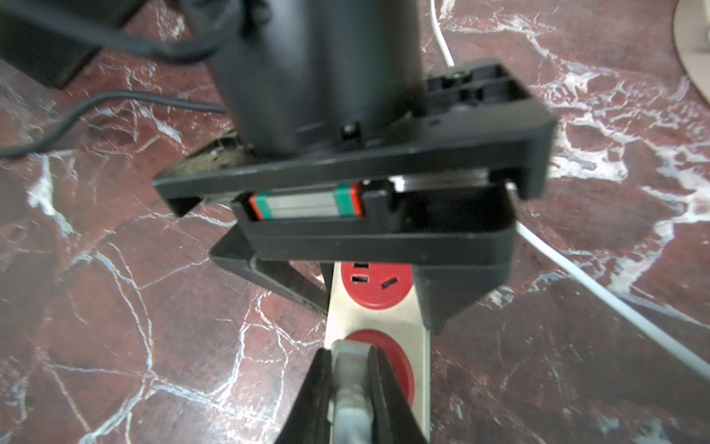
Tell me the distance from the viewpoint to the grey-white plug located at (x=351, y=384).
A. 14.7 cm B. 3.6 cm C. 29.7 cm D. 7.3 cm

D

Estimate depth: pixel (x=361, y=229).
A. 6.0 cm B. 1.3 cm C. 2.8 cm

A

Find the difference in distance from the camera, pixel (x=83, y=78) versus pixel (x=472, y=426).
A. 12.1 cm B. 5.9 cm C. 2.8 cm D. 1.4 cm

A

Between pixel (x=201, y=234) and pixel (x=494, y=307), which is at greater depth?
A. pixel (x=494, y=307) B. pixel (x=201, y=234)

B

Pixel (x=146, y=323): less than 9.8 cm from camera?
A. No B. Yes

A

